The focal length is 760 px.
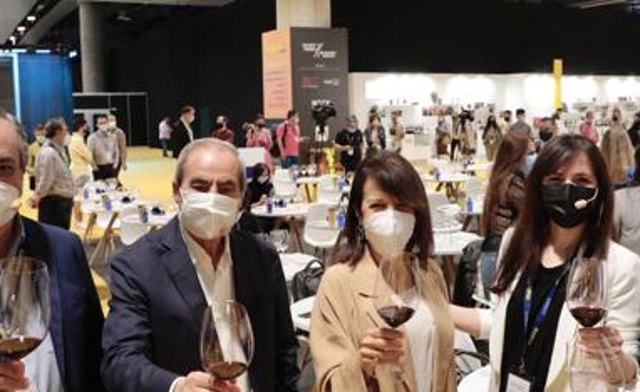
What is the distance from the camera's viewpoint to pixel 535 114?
22.3 m

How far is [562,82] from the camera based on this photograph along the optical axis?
74.6 ft

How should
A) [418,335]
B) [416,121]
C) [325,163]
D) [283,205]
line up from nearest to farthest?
[418,335], [283,205], [325,163], [416,121]

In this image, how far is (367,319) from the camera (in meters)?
1.92

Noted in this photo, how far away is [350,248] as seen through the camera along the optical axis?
2.14 meters

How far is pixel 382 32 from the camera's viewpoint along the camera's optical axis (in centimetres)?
2050

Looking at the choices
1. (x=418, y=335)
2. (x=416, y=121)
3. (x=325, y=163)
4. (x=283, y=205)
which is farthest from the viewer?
(x=416, y=121)

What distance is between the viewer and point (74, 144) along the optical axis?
37.3 feet

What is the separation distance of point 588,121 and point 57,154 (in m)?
13.4

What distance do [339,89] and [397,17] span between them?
5.91m

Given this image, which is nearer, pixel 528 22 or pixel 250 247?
pixel 250 247

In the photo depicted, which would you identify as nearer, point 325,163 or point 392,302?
point 392,302

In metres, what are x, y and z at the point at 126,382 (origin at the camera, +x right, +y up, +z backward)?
(-0.41, -0.39, -1.62)

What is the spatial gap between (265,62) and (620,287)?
14.9 meters

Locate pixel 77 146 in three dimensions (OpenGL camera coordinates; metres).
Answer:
(-3.52, 0.72, -11.31)

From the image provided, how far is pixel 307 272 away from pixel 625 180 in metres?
2.44

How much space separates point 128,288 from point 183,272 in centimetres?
13

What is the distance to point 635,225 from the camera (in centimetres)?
367

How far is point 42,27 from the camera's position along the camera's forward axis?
125 ft

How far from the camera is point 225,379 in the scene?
56.2 inches

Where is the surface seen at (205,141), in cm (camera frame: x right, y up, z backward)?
(-30, 14, -204)

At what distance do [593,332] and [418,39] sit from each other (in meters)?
20.3

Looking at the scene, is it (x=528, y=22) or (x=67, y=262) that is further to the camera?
(x=528, y=22)
